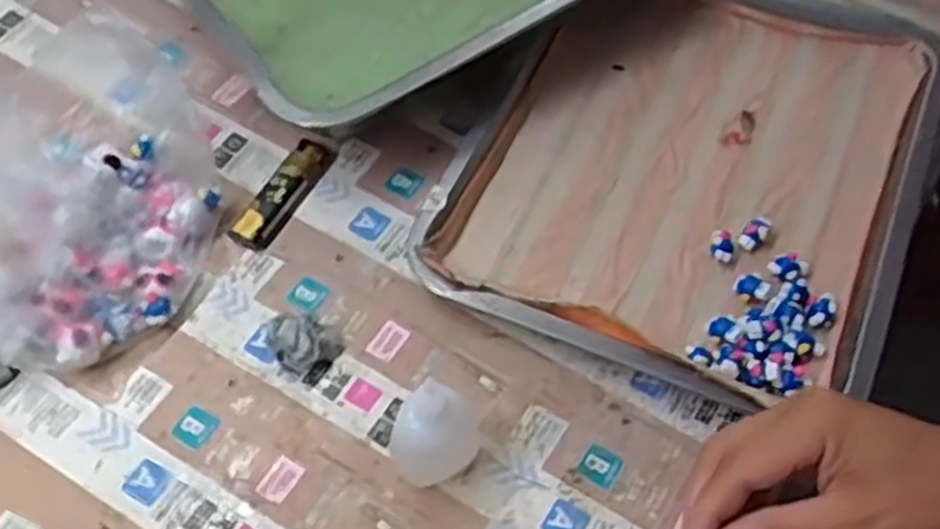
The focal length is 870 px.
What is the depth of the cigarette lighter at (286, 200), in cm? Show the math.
Edge pixels: (323, 143), (242, 245)
Physical size ≈ 7.9 cm
Size in the image = √((323 - 242)² + (245 - 143)²) = 130 px
Depth = focal length · physical size / size in the image = 870 · 7.9 / 130 = 52.9 cm
